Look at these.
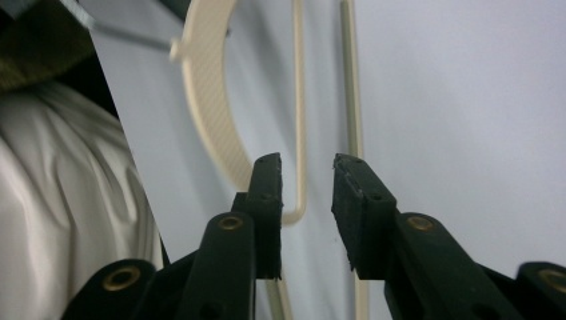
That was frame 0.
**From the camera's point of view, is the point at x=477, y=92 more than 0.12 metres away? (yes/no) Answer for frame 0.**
Yes.

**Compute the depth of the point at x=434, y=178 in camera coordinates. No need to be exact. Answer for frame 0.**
0.20 metres.

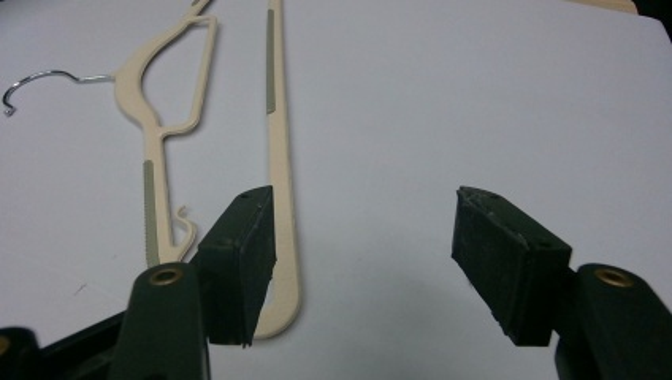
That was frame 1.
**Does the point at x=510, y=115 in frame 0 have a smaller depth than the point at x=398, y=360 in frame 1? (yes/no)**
No.

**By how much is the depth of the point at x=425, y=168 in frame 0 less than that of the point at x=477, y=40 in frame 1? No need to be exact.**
0.10 metres.

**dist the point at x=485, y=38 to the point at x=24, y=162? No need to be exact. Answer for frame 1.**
0.36 metres.

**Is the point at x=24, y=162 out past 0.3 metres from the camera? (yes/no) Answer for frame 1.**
No.

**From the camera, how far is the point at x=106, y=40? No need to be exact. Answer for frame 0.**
0.24 metres.

